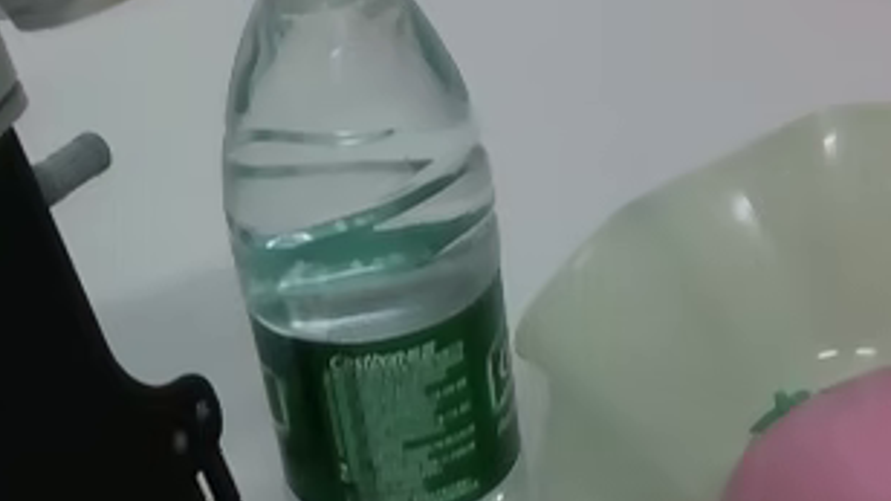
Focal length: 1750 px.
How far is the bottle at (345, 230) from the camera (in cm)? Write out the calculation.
True size ≈ 5.8 cm
Endpoints: (236, 255), (493, 198)
Size in pixels = √((493 - 236)² + (255 - 198)²) = 263 px
Distance from the camera = focal length · true size / size in pixels = 1750 · 5.8 / 263 = 38.6 cm
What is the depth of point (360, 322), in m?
0.382
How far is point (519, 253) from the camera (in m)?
0.550
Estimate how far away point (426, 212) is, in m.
0.374
